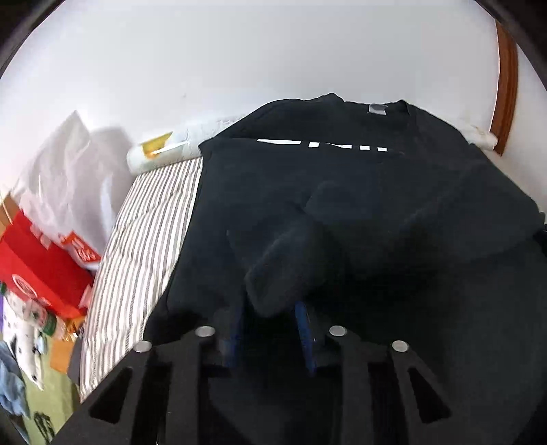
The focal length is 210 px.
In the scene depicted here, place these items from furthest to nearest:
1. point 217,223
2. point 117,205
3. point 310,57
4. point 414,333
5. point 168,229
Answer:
point 117,205, point 310,57, point 168,229, point 217,223, point 414,333

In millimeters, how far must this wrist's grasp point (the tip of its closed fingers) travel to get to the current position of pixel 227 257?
42

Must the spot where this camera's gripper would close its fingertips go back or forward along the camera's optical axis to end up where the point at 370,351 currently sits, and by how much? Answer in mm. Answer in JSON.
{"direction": "back", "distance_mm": 66}

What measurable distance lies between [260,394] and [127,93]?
16.50 inches

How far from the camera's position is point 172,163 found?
11.35 inches

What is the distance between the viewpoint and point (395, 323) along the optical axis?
0.377 ft

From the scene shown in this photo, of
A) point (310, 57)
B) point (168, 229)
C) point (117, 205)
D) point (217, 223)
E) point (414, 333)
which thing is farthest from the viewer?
point (117, 205)

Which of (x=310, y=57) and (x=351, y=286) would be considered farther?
(x=310, y=57)

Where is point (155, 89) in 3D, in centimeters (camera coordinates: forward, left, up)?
(23.9, 18.5, 23.4)

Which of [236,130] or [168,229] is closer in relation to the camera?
[168,229]

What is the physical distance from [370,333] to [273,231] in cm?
10.2

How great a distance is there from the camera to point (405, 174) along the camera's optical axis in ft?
0.64

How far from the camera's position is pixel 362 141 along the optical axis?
9.45 inches

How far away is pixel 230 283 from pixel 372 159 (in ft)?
0.67

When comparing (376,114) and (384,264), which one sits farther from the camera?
(376,114)

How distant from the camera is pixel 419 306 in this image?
0.386ft

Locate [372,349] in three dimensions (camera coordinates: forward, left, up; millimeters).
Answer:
(66, -39, -43)

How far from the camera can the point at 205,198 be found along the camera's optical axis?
0.19m

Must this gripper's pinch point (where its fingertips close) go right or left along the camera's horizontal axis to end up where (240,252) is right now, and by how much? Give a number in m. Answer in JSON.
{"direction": "left", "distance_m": 0.022}

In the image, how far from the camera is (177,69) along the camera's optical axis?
0.738 feet

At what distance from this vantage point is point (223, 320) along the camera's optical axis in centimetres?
8.8

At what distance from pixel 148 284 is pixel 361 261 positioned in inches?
7.03

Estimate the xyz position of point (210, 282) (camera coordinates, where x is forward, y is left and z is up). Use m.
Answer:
(0.137, 0.041, -0.032)

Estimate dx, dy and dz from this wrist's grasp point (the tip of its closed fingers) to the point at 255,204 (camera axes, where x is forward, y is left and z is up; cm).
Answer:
(5.0, 1.3, 6.2)

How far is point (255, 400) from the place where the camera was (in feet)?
0.30

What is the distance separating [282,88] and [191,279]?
310 millimetres

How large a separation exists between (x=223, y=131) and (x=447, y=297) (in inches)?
12.31
